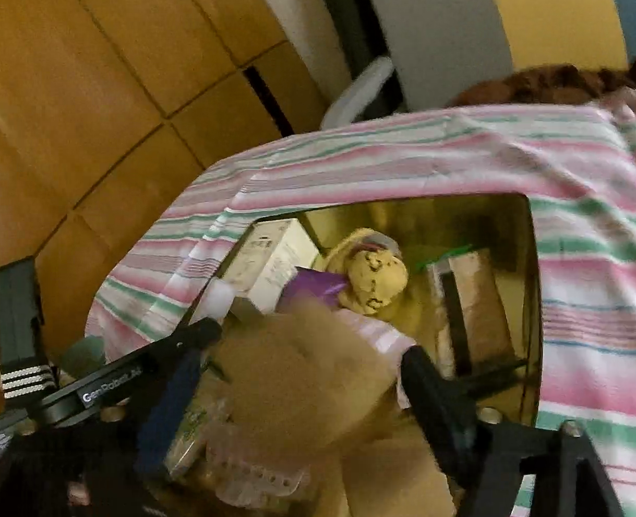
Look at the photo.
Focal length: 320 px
Seen from the camera, which is farther off, the spot at pixel column 362, row 83 or the spot at pixel column 278, row 18?

The spot at pixel column 278, row 18

Please estimate how far the spot at pixel column 278, row 18 lies from the spot at pixel column 416, row 338. Measure in inches.

About 57.8 in

Which is nearest the camera out of the spot at pixel column 162, row 151 and the spot at pixel column 243, row 500?

The spot at pixel column 243, row 500

camera to the spot at pixel column 508, row 392 distance pls
Measure in inches.

About 6.3 in

quick q: the spot at pixel column 416, row 338 under 6 in from the cam?

No

Say the depth of the spot at pixel column 154, row 87. Measure in inches.

About 29.9 in

